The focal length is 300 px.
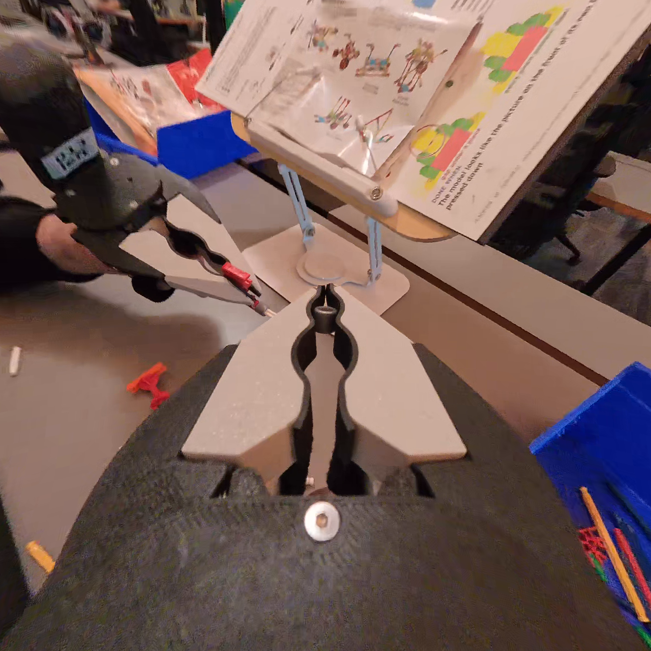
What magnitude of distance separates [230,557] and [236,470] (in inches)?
0.67

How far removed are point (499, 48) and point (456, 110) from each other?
53 millimetres

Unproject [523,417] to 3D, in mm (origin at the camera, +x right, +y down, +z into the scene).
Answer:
(215, 99, 323)

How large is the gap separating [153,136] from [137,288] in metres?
0.521

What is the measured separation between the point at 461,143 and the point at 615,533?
1.150 feet

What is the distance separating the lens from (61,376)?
0.306 metres

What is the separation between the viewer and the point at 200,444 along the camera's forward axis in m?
0.066

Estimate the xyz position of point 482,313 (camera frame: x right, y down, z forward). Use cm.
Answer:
(22.5, -1.8, 42.4)

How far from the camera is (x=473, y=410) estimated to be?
0.074 metres

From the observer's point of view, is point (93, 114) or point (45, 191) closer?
point (45, 191)

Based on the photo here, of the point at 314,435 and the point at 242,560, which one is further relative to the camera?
the point at 314,435

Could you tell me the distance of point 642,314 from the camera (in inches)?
70.23

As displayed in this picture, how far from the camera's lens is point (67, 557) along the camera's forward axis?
0.163ft

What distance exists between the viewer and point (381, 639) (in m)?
0.039

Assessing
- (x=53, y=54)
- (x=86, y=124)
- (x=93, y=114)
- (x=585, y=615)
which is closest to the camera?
(x=585, y=615)

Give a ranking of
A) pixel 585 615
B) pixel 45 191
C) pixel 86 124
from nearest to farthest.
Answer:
pixel 585 615
pixel 86 124
pixel 45 191

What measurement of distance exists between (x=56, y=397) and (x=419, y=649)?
373 mm

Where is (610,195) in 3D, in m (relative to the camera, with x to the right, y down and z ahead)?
(1.162, -0.529, 1.186)

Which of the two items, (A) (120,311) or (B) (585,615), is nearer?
(B) (585,615)

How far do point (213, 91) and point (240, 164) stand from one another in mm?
306

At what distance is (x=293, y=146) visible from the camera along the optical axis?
11.42 inches

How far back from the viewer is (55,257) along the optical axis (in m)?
0.296

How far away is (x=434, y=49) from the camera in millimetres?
240
